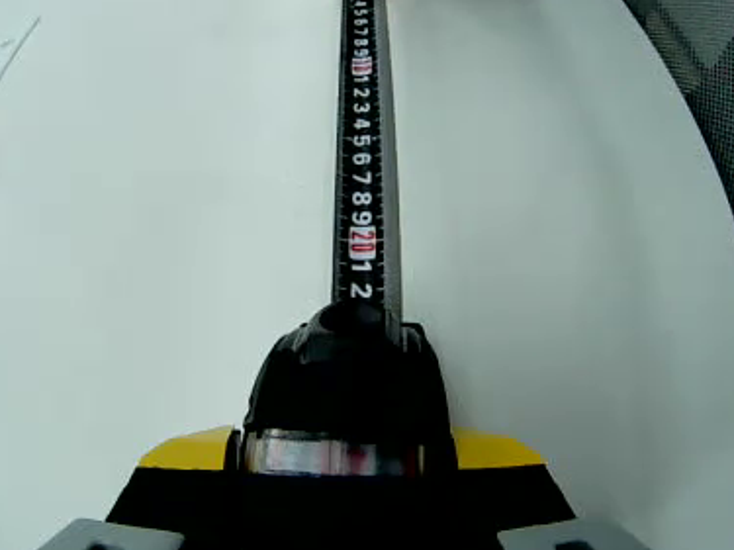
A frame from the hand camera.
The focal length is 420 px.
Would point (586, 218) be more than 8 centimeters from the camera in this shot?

Yes

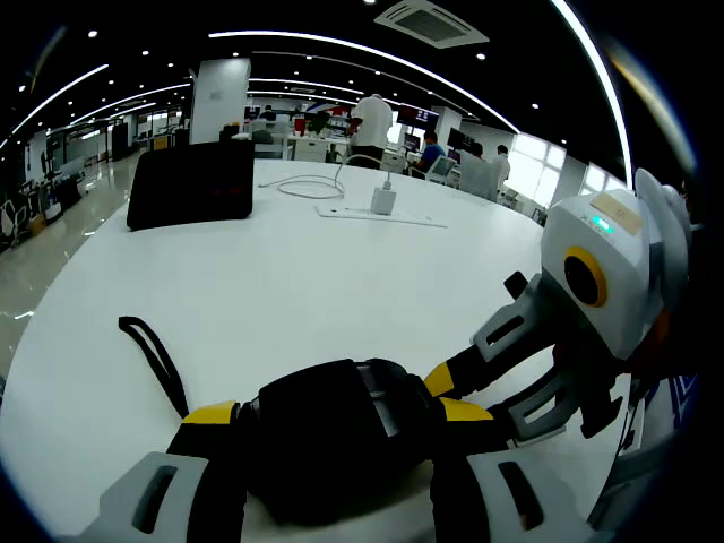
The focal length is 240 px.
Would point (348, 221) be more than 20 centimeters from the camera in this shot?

Yes

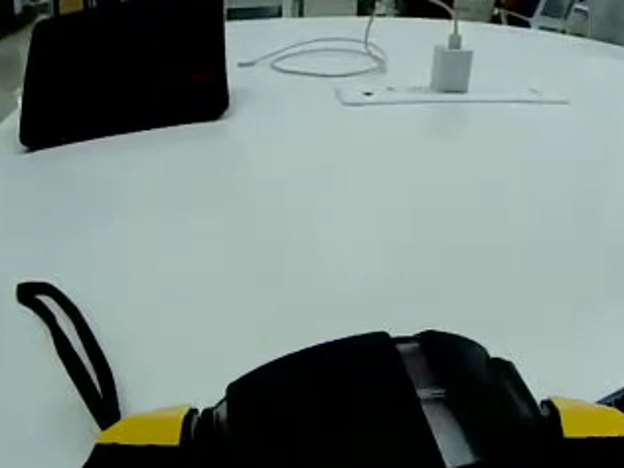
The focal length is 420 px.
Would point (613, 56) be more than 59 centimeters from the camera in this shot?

Yes

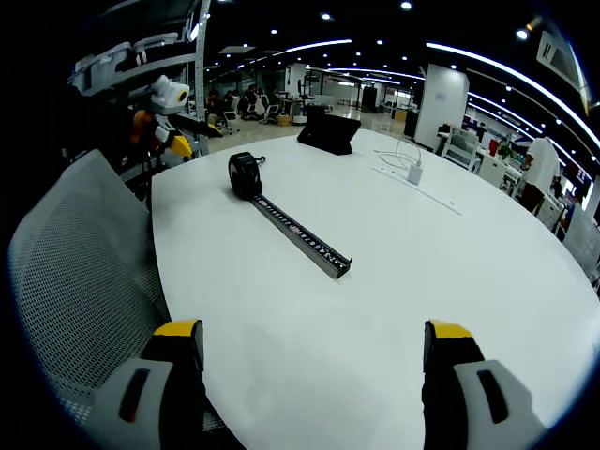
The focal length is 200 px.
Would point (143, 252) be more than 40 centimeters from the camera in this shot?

No

